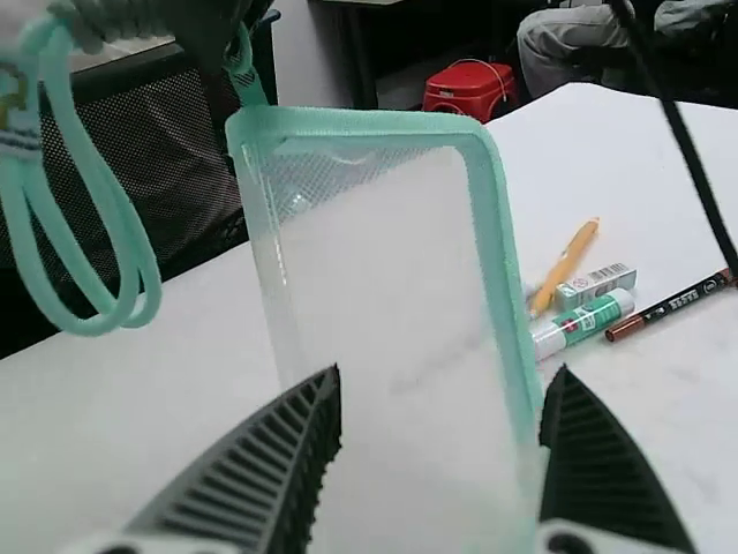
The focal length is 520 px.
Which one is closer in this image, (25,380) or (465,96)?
(25,380)

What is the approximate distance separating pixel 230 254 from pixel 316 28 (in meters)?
1.797

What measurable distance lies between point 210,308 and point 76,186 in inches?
9.56

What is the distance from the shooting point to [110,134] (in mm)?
552

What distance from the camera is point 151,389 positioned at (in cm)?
38.8

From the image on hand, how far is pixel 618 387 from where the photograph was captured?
31.7 cm

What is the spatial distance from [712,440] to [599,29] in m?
1.423

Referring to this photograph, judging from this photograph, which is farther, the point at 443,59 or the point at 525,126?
the point at 443,59

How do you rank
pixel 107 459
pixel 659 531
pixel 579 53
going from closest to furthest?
pixel 659 531 < pixel 107 459 < pixel 579 53

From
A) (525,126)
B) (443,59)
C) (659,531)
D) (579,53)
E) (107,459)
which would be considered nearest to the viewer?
(659,531)

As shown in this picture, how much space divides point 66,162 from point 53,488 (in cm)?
35.3

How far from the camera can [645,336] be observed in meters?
0.344

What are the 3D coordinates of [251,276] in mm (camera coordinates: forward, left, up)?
(485, 111, 1)

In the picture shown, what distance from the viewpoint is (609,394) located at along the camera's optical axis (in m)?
0.315

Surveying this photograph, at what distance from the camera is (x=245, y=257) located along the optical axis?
0.513 m

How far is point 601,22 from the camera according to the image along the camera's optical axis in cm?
139.4

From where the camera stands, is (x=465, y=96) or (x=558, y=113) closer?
(x=558, y=113)

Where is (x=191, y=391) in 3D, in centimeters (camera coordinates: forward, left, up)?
(37.9, 13.0, -8.3)

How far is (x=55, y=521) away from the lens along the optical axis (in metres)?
0.312

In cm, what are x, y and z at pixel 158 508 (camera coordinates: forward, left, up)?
(8.3, 3.4, -3.6)

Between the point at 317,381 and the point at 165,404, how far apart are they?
293 millimetres

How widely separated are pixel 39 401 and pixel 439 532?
1.070 ft

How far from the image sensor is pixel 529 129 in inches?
24.79
